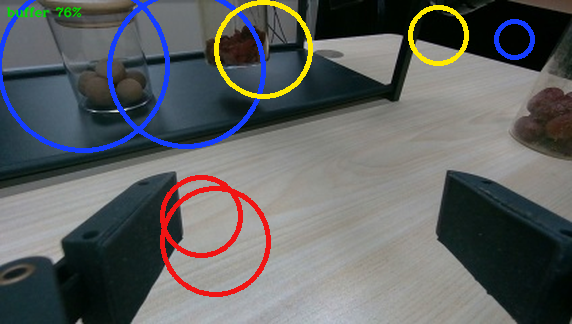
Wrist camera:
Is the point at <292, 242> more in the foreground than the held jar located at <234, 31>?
yes
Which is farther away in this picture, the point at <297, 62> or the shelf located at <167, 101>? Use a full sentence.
In terms of distance to the camera, between the point at <297, 62> and the shelf located at <167, 101> the larger belongs to the point at <297, 62>.
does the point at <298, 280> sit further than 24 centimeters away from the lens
no
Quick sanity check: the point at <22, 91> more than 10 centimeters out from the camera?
yes
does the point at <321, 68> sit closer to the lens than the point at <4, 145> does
no
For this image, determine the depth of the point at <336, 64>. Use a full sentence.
The point at <336, 64> sits 39.5 centimeters from the camera.
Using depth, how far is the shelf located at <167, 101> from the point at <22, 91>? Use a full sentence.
The point at <22, 91> lies at a distance from the shelf located at <167, 101> of about 14.3 centimeters.
